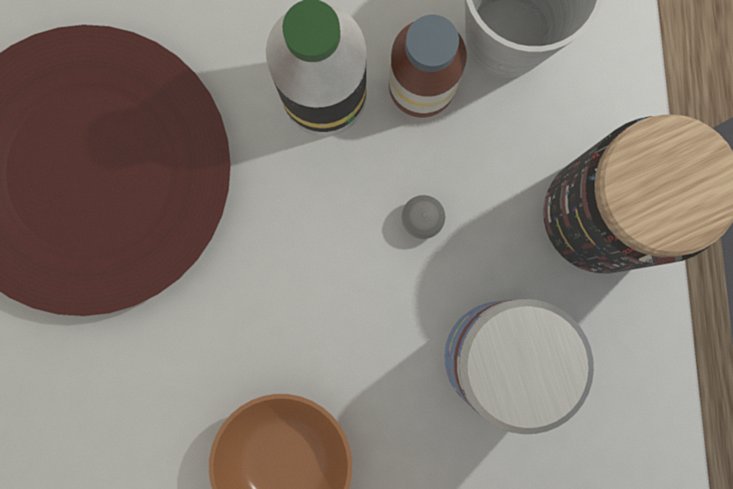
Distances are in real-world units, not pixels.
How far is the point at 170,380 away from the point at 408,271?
6.84 inches

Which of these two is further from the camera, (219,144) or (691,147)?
(219,144)

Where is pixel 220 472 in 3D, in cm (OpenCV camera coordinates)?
(-9.3, 14.5, 58.7)

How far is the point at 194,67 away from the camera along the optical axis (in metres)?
0.629

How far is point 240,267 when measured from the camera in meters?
0.618

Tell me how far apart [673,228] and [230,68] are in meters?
0.315

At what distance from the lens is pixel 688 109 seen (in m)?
1.470

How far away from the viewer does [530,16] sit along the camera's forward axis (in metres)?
0.627

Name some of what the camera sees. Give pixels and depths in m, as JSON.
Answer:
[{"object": "bottle", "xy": [318, 67], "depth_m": 0.499}, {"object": "plate", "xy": [104, 170], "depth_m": 0.619}]

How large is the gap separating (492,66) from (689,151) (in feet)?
0.529

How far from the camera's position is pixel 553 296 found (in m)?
0.617

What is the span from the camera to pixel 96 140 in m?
0.621

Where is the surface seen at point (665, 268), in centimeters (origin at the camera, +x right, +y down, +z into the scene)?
(20.0, 1.6, 61.8)

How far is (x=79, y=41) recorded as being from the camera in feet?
2.024

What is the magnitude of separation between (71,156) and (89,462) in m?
0.204

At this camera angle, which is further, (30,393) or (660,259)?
(30,393)

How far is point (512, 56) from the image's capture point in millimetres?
544

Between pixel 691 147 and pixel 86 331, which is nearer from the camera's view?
pixel 691 147
